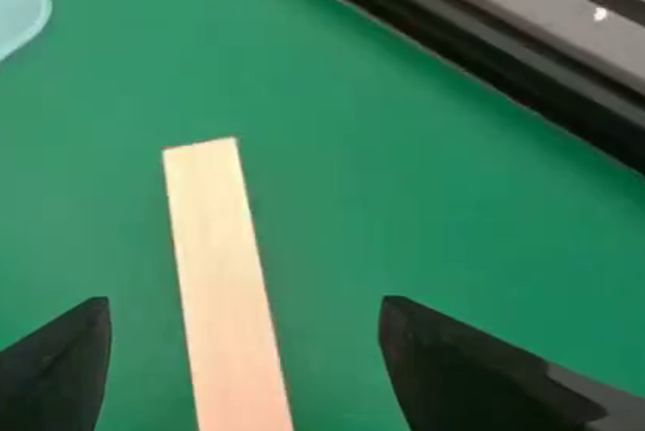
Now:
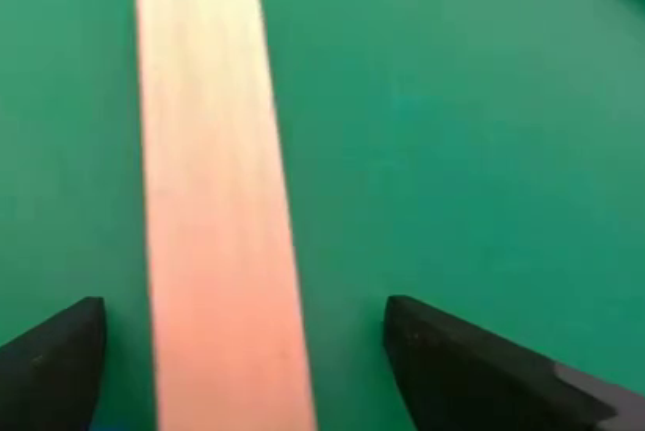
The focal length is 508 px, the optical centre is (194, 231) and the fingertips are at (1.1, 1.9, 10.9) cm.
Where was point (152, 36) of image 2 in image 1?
[175, 193]
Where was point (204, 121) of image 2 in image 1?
[212, 243]
